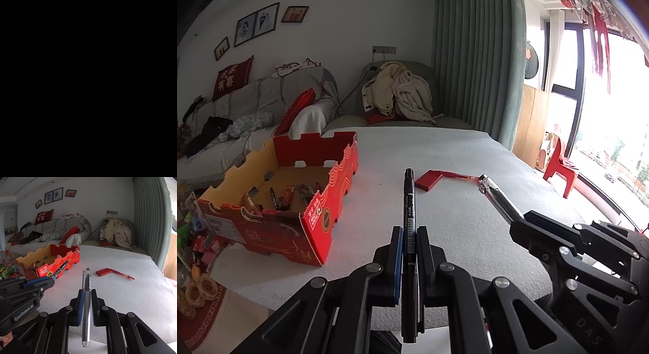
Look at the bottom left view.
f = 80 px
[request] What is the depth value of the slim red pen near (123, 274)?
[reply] Roughly 14.2 in from the viewpoint.
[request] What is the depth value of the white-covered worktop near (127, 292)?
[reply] Roughly 10.5 in from the viewpoint.
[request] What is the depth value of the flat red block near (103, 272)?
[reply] Roughly 14.7 in from the viewpoint.
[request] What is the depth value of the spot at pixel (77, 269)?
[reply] Roughly 16.2 in from the viewpoint.
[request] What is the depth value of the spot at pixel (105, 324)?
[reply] Roughly 2.5 in from the viewpoint.
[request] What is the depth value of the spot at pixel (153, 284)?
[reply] Roughly 11.9 in from the viewpoint.
